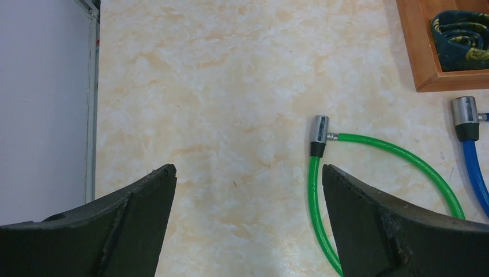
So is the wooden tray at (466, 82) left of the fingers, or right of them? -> Right.
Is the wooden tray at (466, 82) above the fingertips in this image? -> Yes.
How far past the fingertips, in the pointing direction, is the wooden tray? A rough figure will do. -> 20 cm.
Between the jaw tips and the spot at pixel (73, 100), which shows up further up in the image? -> The spot at pixel (73, 100).
